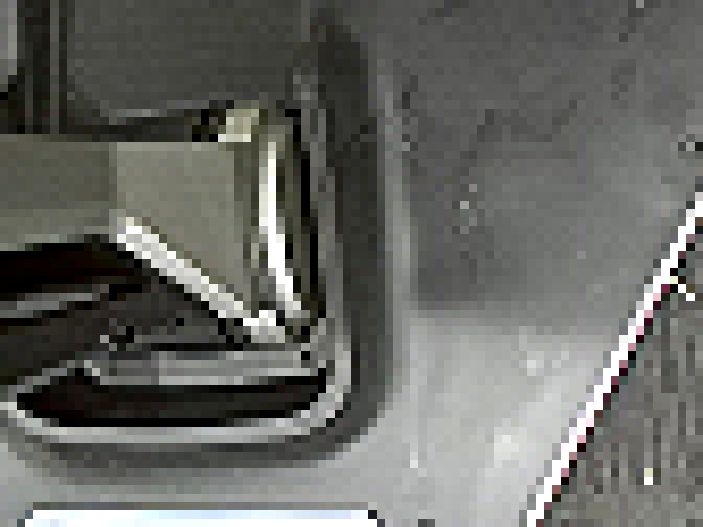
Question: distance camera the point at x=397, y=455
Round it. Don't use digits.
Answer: forty centimetres

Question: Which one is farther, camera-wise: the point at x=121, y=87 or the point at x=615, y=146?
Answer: the point at x=121, y=87

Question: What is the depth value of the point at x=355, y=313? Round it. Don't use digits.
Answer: forty-one centimetres

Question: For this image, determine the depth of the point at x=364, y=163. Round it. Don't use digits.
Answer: forty-two centimetres

